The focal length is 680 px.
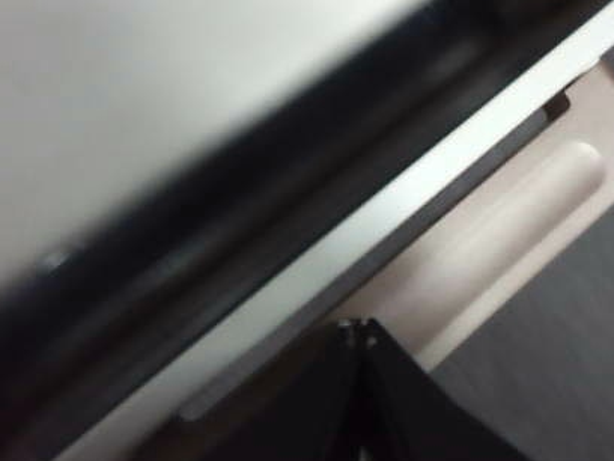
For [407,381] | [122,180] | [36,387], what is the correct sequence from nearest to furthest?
[407,381], [122,180], [36,387]

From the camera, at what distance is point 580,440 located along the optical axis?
31.0 centimetres

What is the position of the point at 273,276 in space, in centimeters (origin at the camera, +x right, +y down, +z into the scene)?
(-0.6, 0.8, 11.7)

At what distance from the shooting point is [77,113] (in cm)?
12.4

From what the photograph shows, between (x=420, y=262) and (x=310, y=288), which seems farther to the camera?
(x=420, y=262)

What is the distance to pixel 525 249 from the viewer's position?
16.3 cm

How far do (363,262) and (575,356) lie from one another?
217 millimetres

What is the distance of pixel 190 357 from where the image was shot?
115 millimetres

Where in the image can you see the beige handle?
[528, 214]

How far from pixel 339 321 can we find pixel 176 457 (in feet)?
0.16

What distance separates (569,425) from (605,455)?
0.069 ft

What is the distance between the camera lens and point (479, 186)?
0.520ft

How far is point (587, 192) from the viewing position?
16.4 cm

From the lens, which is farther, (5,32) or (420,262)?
(420,262)

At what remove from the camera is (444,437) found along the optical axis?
0.282 feet

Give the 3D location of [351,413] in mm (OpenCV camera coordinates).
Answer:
(7, 28, 106)

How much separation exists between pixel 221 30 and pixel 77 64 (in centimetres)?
2.6

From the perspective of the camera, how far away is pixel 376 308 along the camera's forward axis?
0.16 metres
